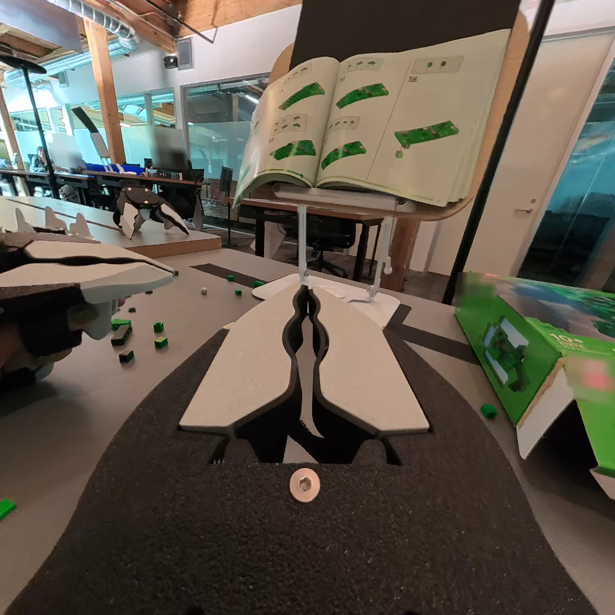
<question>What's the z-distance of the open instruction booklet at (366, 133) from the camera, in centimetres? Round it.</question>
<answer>The camera is 32 cm from the open instruction booklet at (366, 133).</answer>
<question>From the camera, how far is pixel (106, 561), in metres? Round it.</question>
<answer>It's roughly 0.04 m from the lens.</answer>
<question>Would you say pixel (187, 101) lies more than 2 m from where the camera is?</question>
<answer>Yep.</answer>
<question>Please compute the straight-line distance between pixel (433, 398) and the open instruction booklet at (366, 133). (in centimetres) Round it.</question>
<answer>The distance is about 35 cm.</answer>
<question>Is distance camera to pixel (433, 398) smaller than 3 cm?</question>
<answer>Nope.</answer>
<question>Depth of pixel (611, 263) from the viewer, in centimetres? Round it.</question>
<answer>254 cm, roughly.</answer>
